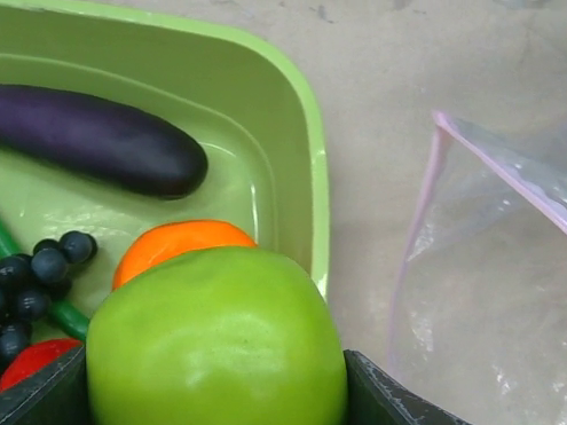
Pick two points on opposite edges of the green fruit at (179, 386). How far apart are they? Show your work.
Physical size ≈ 6.3 cm
Edges: (91, 400), (342, 362)
Size in the image = √((342 - 91)² + (400 - 362)²) = 254 px
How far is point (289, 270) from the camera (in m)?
0.132
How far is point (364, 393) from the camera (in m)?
0.115
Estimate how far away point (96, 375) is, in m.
0.121
